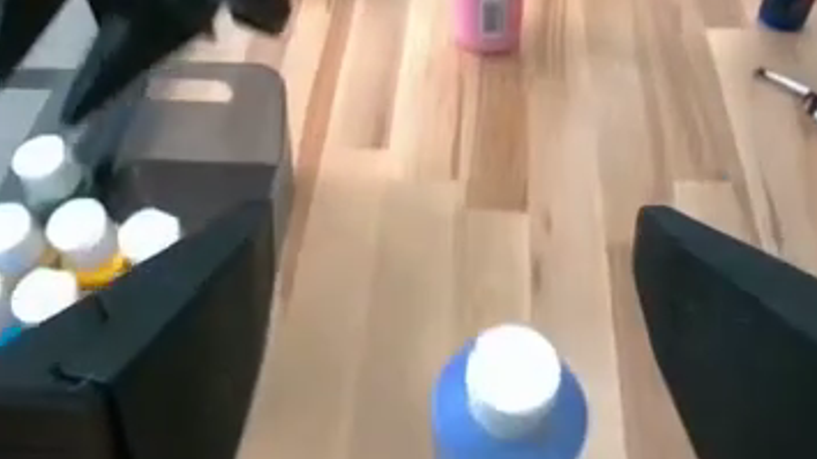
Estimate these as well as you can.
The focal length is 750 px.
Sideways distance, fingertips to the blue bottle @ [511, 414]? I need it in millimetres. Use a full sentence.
Centering the tool tip on the blue bottle @ [511, 414] calls for a sideways translation of 22 millimetres right.
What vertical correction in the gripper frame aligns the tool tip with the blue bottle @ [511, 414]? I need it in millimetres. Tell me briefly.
Move the gripper 94 millimetres down.
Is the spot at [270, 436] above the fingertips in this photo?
No.
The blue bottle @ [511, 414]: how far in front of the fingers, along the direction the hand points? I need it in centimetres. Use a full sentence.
The blue bottle @ [511, 414] lies ahead of the gripper tips, along the gripper axis, by 7.4 centimetres.
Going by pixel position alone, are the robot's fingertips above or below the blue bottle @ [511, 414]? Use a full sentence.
In the picture, the robot's fingertips are above the blue bottle @ [511, 414].
